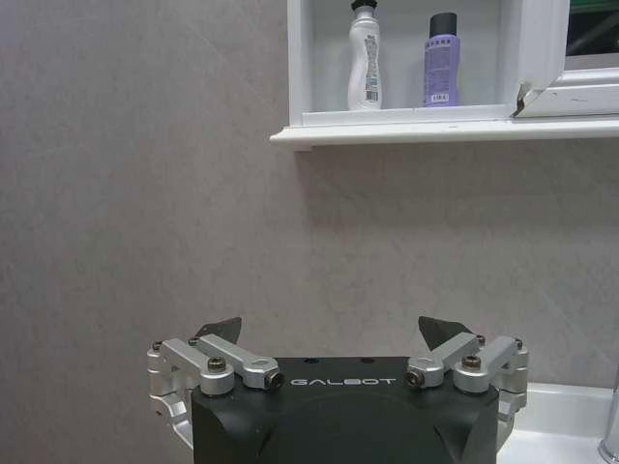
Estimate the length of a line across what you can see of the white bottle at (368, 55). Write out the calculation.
Actual size ≈ 3.5 cm
Edge pixels: (351, 55), (378, 55)
Apparent size = 378 - 351 = 27 px
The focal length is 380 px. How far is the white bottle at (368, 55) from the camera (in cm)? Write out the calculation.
Depth = focal length · actual size / apparent size = 380 · 3.5 / 27 = 49.3 cm
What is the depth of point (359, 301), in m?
0.612
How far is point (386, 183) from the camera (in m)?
0.576
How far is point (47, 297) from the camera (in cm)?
72.0
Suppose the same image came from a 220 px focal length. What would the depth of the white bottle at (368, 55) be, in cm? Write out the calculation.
Depth = focal length · actual size / apparent size = 220 · 3.5 / 27 = 28.5 cm
